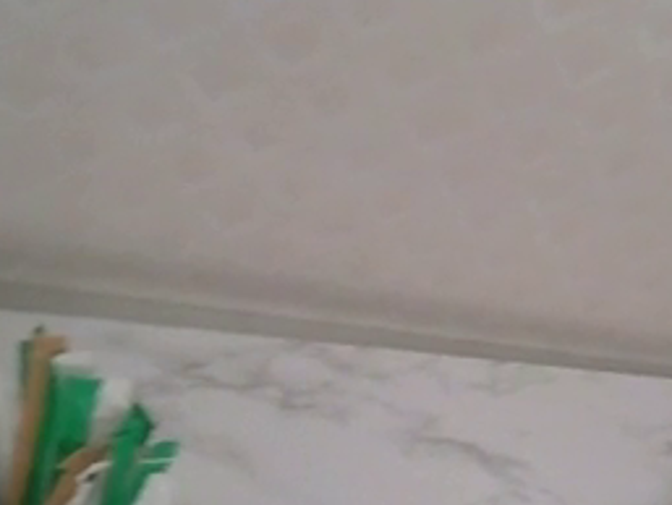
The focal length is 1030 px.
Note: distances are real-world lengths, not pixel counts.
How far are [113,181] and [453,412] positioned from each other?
27.7 cm

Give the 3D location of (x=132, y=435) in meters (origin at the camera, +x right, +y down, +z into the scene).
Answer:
(-0.074, 0.068, 0.385)

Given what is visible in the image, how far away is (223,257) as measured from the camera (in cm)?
69.6

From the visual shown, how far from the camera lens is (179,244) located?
0.681m

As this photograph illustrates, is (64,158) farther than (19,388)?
Yes

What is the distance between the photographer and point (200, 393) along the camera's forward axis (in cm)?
67.1

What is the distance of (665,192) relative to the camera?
26.22 inches

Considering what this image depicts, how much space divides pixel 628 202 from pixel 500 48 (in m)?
0.169

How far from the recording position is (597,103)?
60.1cm

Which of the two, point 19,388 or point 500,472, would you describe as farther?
point 500,472

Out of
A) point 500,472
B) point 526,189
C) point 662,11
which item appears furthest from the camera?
point 500,472

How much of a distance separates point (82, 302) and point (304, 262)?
14.6 centimetres

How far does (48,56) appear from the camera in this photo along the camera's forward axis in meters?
0.560

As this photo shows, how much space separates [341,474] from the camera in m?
0.661

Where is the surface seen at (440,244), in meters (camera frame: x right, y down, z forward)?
(0.072, -0.005, 0.698)

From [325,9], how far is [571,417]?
0.371m

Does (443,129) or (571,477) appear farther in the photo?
(571,477)

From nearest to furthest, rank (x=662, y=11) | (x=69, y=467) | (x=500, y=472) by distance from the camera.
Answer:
(x=69, y=467) → (x=662, y=11) → (x=500, y=472)

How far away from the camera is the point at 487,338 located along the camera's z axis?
0.774 metres

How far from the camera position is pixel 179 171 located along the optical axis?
2.062 ft

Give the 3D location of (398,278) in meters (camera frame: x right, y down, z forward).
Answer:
(0.045, 0.019, 0.725)

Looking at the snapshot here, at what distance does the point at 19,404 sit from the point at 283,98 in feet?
0.814

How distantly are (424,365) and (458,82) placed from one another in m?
0.238
